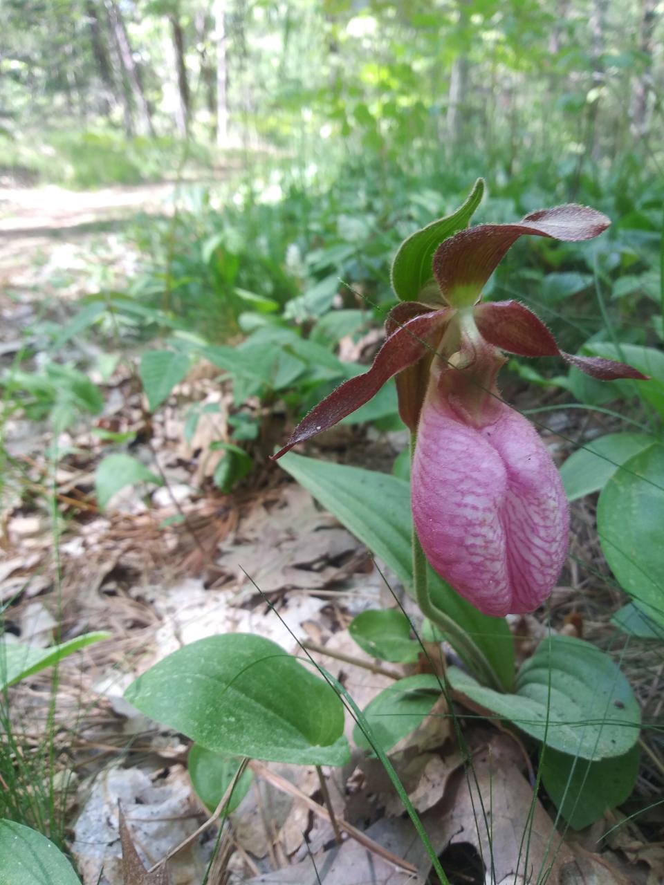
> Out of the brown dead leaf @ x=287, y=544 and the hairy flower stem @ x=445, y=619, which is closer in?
The hairy flower stem
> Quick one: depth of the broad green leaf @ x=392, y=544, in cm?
23.3 cm
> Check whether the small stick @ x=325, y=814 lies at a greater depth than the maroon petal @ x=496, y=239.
Yes
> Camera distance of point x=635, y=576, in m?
0.200 m
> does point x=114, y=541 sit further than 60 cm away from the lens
No
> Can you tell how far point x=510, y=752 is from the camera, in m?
0.222 m
